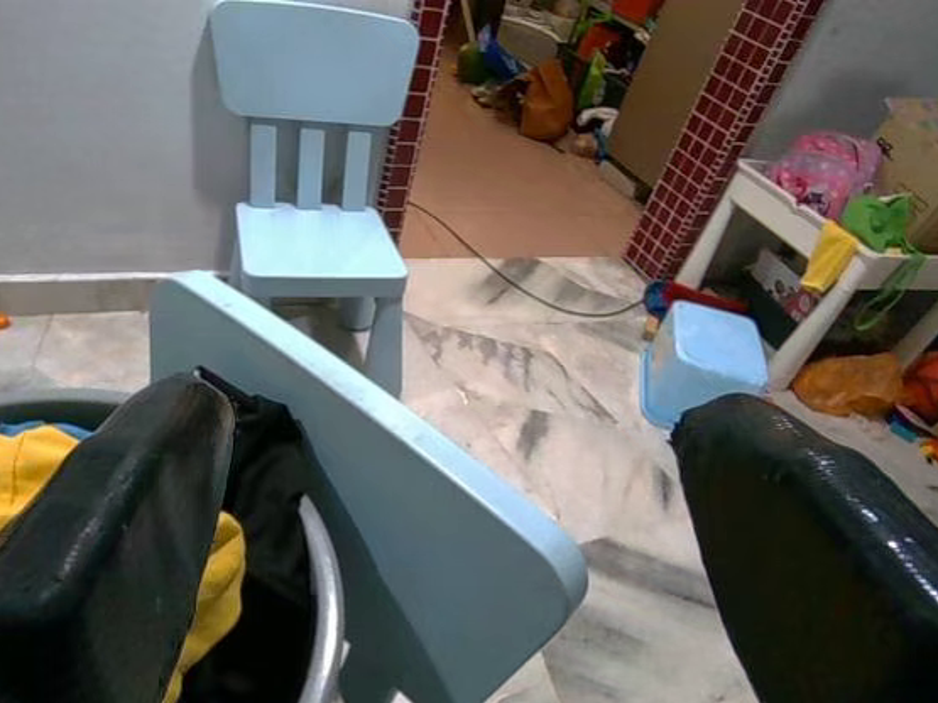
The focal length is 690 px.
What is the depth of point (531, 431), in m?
1.394
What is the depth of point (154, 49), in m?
1.162
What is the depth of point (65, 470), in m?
0.073
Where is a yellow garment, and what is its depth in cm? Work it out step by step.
Location: (835, 245)
Opposite edges: (817, 293), (843, 229)
Size in the image = √((843 − 817)² + (293 − 229)²) = 69 px
Real size ≈ 14.3 cm
Depth = focal length × real size / size in the image = 690 × 14.3 / 69 = 143.0 cm
